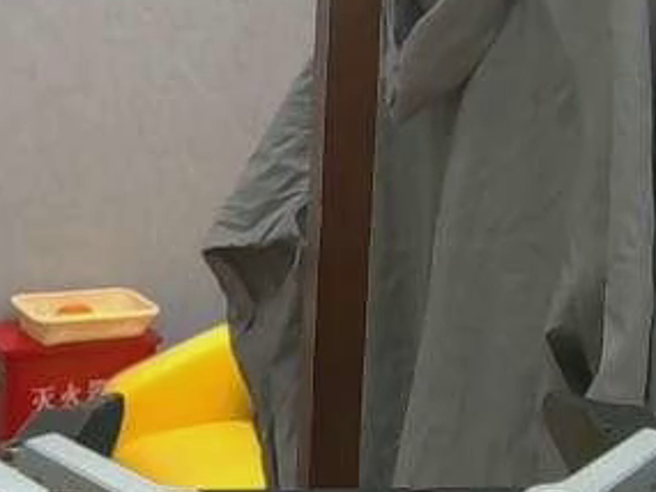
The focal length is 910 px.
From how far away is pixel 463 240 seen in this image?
1.782ft

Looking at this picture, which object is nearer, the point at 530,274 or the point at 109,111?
the point at 530,274

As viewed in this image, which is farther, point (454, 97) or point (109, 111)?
point (109, 111)

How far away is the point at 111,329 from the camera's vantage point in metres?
1.93

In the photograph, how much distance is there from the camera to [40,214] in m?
2.01

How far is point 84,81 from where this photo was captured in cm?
201.5

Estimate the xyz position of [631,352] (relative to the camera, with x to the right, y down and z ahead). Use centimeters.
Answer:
(13.2, 4.6, 40.2)

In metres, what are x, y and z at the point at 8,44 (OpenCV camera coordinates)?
(-0.694, -0.437, 1.910)

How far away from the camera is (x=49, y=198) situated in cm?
201.4

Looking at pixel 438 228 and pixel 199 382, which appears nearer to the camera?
pixel 438 228

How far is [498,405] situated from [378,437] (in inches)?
4.73

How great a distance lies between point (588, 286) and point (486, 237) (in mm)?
80

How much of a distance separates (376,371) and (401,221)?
0.10m

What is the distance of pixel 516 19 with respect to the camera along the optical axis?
53.0 centimetres

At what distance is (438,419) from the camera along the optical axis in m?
0.55

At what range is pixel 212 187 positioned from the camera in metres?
2.21

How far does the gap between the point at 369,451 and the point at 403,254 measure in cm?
13.6

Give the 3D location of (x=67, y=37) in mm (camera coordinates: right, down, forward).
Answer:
(-582, -466, 1976)

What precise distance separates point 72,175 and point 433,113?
62.64 inches

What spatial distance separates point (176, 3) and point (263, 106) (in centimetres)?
33.3

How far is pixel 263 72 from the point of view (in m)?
2.26
